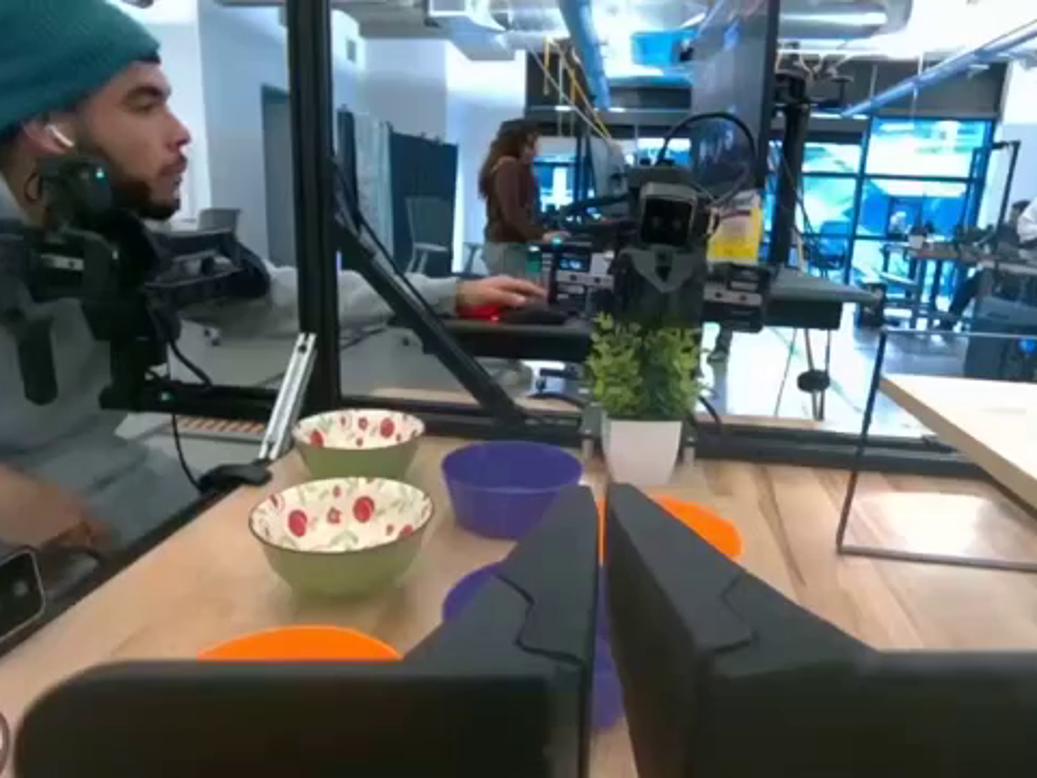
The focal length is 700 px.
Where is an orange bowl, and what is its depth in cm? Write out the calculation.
Location: (286, 645)
Edge pixels: (225, 642), (383, 642)
Span in the image = 383 - 225 = 158 px
Physical span ≈ 7.6 cm
Depth = focal length · physical span / span in the image = 700 · 7.6 / 158 = 33.7 cm
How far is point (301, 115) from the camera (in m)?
0.727
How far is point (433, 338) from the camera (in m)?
0.778
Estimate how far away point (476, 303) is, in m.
1.208
